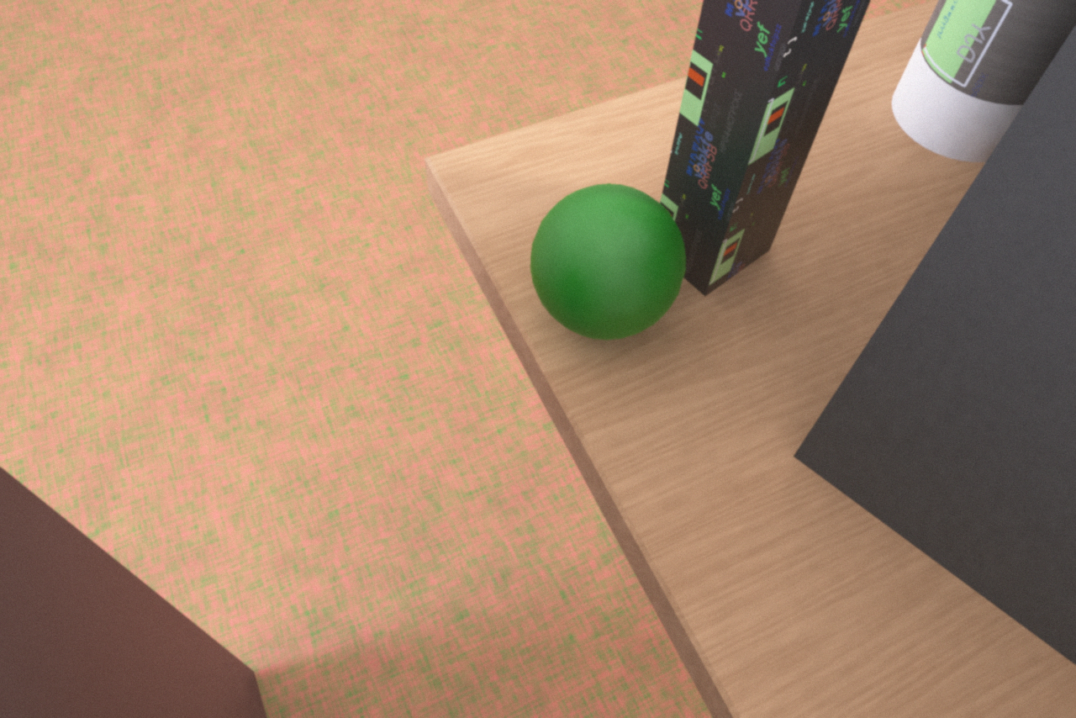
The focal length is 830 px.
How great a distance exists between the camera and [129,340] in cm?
127.2

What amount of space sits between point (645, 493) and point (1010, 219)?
180 mm

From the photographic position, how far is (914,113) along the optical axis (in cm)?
46.1

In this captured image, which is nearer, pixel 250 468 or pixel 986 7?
pixel 986 7

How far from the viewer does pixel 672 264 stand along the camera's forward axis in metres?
0.350

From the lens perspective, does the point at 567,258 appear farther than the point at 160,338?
No

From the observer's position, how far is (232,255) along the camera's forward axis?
1365mm

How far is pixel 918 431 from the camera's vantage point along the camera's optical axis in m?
0.297

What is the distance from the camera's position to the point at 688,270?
0.405 meters

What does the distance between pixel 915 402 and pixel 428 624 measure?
87.6 centimetres

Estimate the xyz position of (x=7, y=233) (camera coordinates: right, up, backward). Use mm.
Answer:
(-875, 208, -1378)

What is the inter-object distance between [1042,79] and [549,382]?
0.232 m

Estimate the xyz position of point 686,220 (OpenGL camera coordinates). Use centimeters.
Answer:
(6.8, 6.4, -38.4)

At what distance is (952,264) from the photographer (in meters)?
0.241

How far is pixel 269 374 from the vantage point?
4.089 feet

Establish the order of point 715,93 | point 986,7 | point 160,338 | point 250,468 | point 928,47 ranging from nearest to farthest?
point 715,93
point 986,7
point 928,47
point 250,468
point 160,338

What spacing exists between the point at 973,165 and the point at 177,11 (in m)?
1.681

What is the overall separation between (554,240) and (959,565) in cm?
20.8

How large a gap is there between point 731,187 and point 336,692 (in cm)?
88.0

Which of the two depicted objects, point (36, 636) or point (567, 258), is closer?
point (567, 258)

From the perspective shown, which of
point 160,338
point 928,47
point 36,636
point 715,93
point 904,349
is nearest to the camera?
point 904,349

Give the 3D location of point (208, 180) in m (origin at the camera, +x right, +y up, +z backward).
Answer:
(-0.574, 0.311, -1.451)

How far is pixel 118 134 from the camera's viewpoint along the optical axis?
4.938 feet
